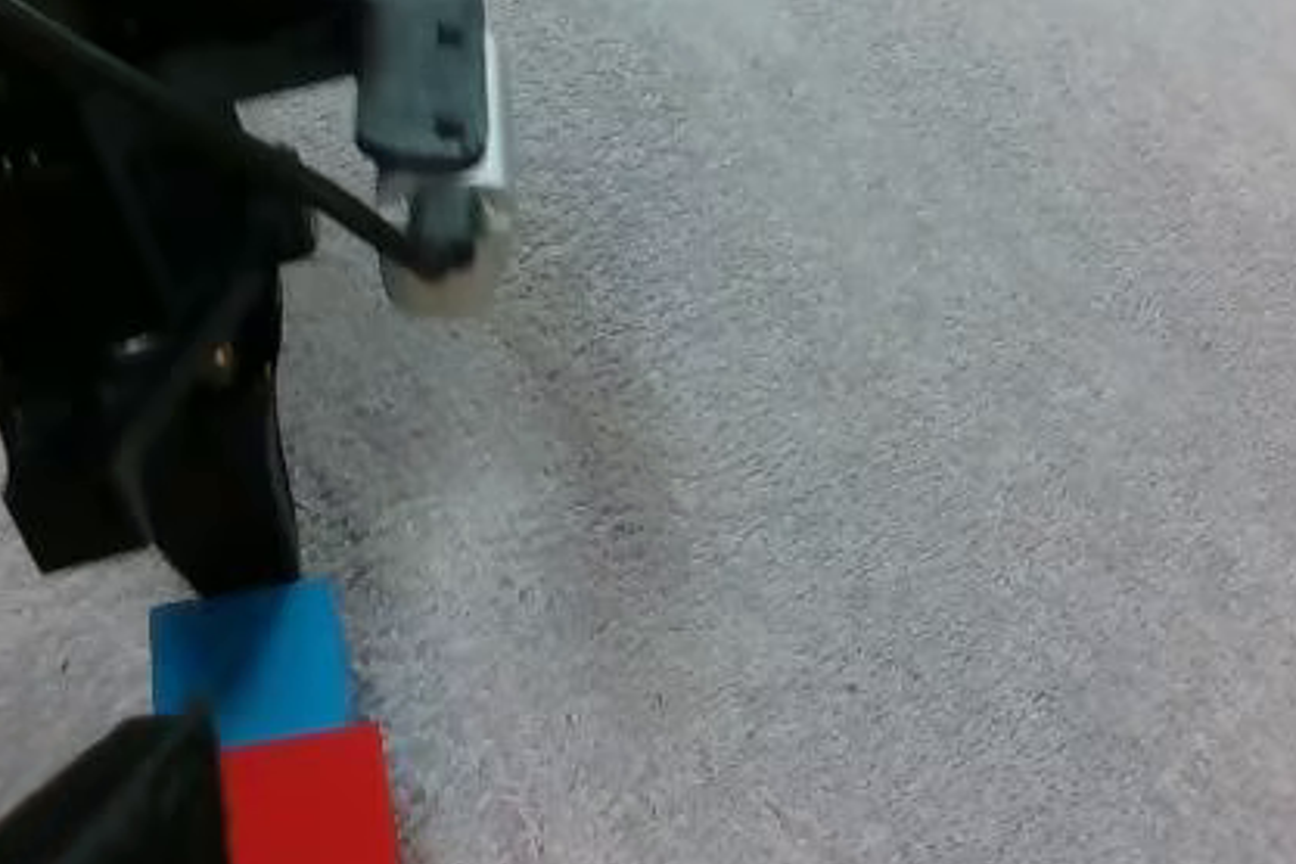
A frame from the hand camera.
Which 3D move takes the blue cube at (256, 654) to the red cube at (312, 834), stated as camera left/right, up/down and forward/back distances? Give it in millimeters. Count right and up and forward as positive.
[18, -31, -29]
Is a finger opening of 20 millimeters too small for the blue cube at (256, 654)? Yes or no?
Yes.
